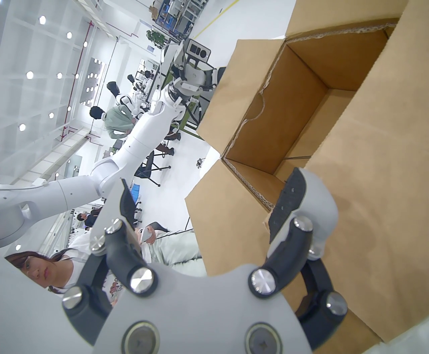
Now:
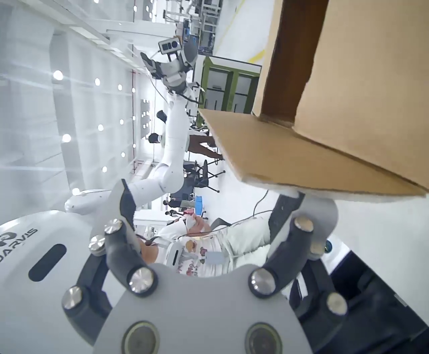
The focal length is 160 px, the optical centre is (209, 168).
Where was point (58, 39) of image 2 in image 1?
out of view
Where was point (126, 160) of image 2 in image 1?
[54, 123]
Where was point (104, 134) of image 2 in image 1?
[32, 85]
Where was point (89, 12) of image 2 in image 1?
out of view
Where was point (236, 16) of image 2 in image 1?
[221, 18]
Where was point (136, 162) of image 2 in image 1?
[67, 128]
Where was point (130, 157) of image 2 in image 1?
[60, 120]
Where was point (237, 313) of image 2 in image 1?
on the gripper
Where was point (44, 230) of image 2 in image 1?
out of view
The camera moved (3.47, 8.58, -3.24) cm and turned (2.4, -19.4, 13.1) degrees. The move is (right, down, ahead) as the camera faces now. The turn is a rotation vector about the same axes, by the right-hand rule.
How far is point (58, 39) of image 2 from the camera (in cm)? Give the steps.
Match in image 1: out of view, so can't triangulate
Depth ≈ 382.8 cm
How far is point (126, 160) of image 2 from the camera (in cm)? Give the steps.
Match in image 1: (54, 123)
Lens distortion: too large to triangulate
Depth ≈ 671.7 cm
